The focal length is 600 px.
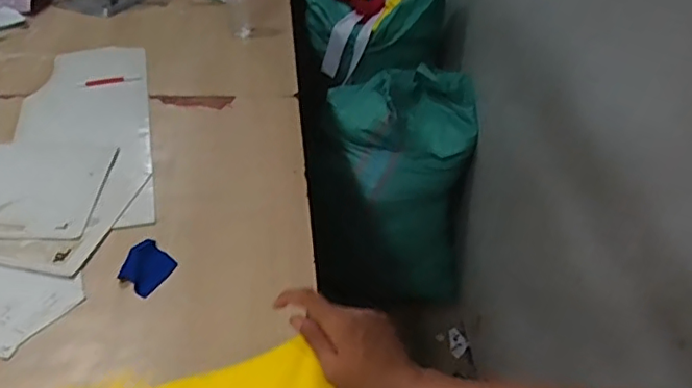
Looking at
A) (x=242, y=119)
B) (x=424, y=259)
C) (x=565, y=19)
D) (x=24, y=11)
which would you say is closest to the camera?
(x=565, y=19)

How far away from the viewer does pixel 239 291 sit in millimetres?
951

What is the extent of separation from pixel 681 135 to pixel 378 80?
1.062 metres

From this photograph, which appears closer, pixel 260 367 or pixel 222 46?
pixel 260 367

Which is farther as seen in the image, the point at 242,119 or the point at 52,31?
the point at 52,31

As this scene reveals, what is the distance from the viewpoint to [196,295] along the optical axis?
3.036 ft

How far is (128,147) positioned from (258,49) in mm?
531

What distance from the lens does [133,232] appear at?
3.273 feet

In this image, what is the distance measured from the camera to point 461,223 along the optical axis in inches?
74.42

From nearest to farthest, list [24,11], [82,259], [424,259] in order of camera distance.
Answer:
1. [82,259]
2. [24,11]
3. [424,259]

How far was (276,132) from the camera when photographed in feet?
4.092

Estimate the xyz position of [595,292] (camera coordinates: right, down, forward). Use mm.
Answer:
(484, 192, 1159)

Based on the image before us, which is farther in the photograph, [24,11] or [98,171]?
[24,11]

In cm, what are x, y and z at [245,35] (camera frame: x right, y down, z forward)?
(-28.0, -44.1, 166.1)

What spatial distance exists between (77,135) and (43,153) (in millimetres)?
81

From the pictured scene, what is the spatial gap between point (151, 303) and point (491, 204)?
1196 mm

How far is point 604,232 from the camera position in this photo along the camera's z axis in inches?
44.47

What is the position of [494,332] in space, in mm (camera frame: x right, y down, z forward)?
(460, 429, 1850)

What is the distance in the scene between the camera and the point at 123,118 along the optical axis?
1.283 meters

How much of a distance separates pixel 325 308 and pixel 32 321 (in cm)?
48.8

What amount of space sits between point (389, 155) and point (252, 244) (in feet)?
2.714

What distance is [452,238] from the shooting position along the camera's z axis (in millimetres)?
1906

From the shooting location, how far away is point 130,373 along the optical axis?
78.9 cm
